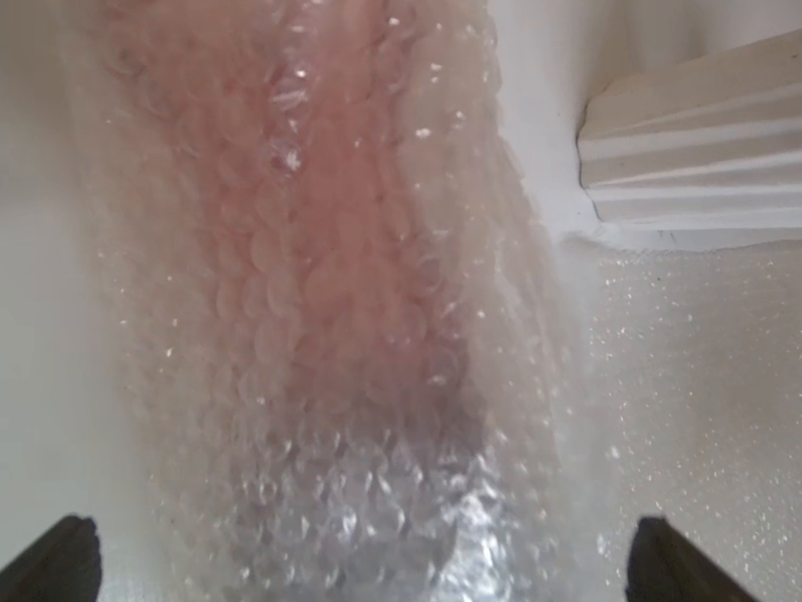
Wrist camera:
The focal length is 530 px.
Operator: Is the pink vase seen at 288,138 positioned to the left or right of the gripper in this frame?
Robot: left
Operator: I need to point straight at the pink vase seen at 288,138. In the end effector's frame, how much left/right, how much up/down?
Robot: left 15 millimetres and up 57 millimetres
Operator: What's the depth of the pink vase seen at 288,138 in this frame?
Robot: 107 millimetres
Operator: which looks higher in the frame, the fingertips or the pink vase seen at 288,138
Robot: the pink vase seen at 288,138
